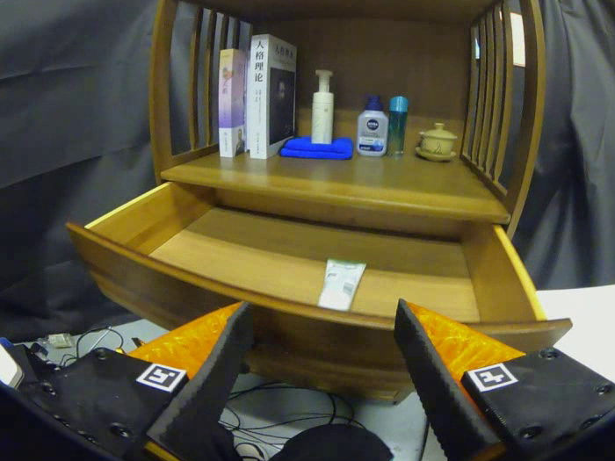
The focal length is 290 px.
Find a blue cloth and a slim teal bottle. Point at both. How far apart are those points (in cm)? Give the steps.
Blue cloth: pixel (336, 150), depth ≈ 53.6 cm
Slim teal bottle: pixel (399, 104), depth ≈ 53.0 cm
Offset across the image ≈ 16.3 cm
Depth offset = 53.6 - 53.0 = 0.6 cm
Total distance = √(offset across the image² + depth offset²) = √(16.3² + 0.6²) = 16.3 cm
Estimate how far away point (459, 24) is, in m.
0.50
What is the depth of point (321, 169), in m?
0.47
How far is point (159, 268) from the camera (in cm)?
20.1
